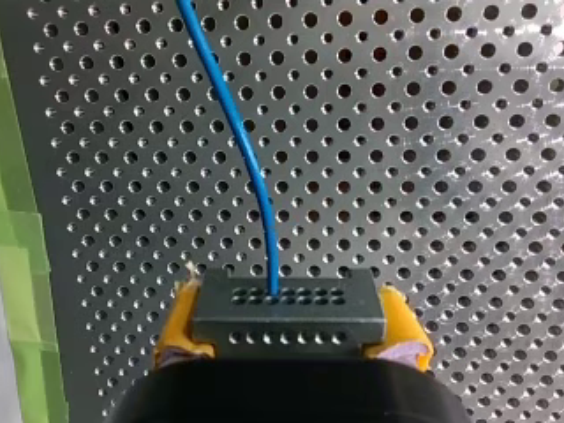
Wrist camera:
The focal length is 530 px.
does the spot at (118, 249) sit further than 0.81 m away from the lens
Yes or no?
No.
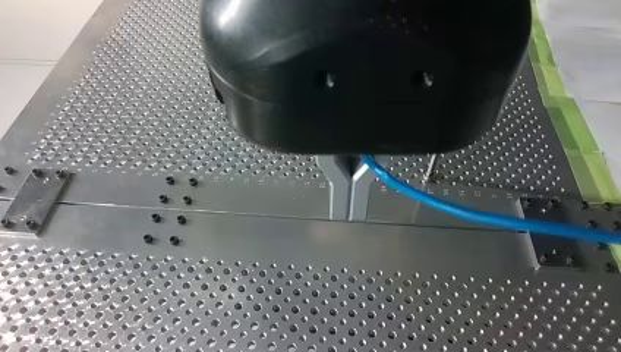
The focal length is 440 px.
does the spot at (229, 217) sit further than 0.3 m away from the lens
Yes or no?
Yes.
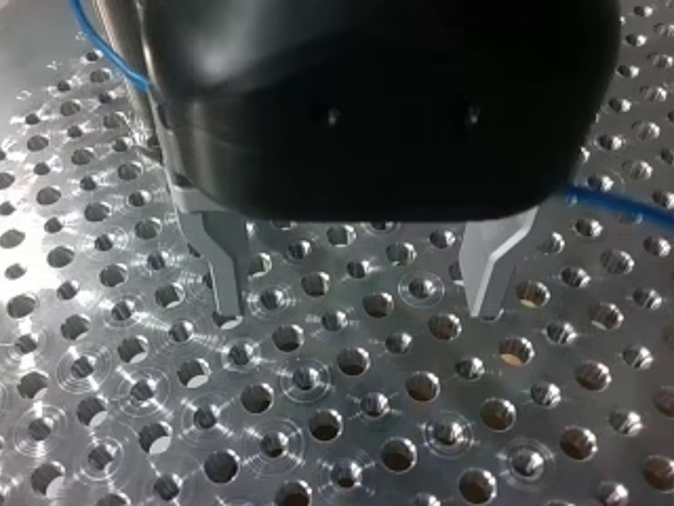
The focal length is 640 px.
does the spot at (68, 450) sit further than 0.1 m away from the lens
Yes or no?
Yes.
